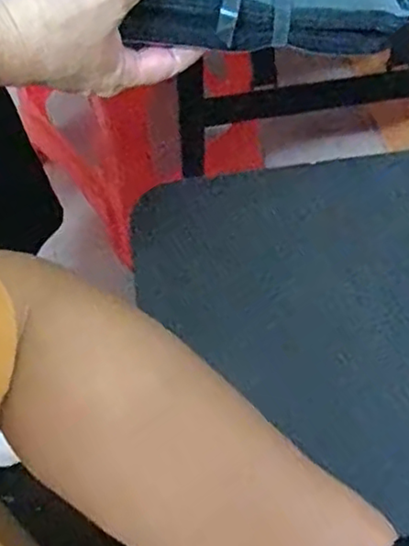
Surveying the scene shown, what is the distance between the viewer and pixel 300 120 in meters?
0.758

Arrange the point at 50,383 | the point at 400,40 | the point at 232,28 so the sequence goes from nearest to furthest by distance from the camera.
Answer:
the point at 50,383
the point at 232,28
the point at 400,40

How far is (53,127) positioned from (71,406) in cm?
104.5

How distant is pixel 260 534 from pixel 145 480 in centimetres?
5.5

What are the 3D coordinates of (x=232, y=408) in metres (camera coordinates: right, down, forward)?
(0.012, 0.060, 0.300)

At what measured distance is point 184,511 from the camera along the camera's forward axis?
0.982 ft

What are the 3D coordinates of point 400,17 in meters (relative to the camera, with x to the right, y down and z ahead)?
(0.120, -0.156, 0.377)

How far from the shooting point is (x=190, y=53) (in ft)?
1.224

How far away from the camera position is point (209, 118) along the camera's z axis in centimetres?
72.9

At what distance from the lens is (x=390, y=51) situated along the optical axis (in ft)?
2.309

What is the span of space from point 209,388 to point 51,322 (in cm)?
7.8

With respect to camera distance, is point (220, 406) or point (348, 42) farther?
point (348, 42)

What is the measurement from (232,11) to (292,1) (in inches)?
1.54

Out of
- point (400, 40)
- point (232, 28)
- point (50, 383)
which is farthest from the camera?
point (400, 40)

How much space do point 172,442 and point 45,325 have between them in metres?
0.078

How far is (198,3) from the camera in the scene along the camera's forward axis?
13.85 inches

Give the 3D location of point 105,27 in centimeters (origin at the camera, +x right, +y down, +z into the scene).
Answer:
(-5.0, -12.4, 30.8)

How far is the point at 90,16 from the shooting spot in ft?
0.980

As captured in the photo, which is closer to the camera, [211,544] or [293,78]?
[211,544]

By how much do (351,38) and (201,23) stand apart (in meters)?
0.099

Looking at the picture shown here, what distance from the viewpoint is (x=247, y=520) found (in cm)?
29.5

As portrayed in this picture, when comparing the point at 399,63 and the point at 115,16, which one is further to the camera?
the point at 399,63

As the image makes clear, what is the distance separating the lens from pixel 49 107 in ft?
3.951
